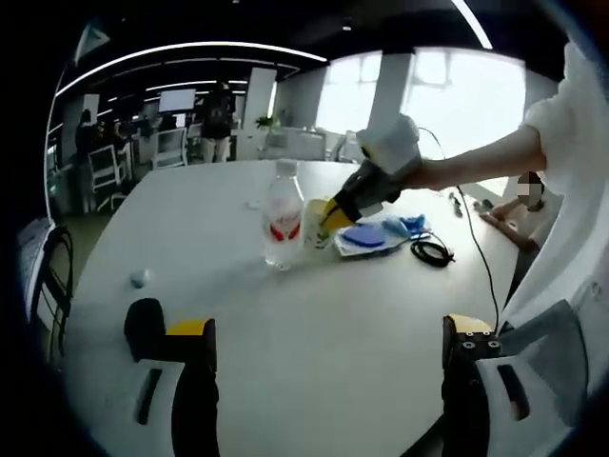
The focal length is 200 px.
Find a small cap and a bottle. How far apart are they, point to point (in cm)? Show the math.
Small cap: pixel (286, 167), depth ≈ 25.1 cm
Bottle: pixel (282, 205), depth ≈ 26.7 cm
Offset across the image ≈ 4.9 cm
Depth offset = 26.7 − 25.1 = 1.6 cm
Distance = √(offset across the image² + depth offset²) = √(4.9² + 1.6²) = 5.2 cm
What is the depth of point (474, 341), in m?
0.066
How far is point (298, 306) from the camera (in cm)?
27.3
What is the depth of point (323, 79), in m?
3.776
